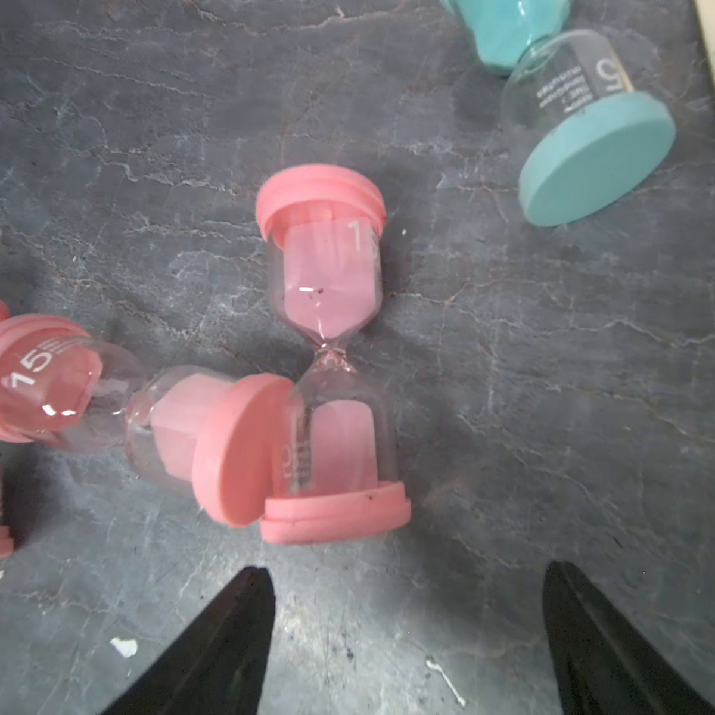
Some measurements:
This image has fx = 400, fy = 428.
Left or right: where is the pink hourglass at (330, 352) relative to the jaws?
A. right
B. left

B. left

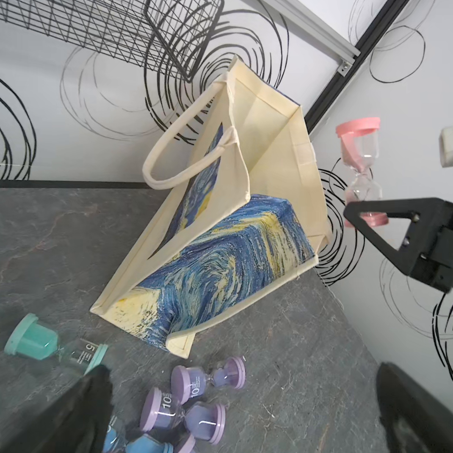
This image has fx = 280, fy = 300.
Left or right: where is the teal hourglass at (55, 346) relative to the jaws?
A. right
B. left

B. left

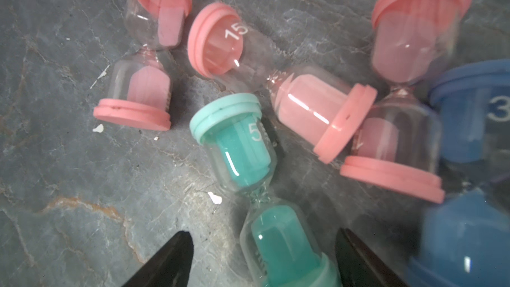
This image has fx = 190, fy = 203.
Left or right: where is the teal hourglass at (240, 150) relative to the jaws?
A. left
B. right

A. left

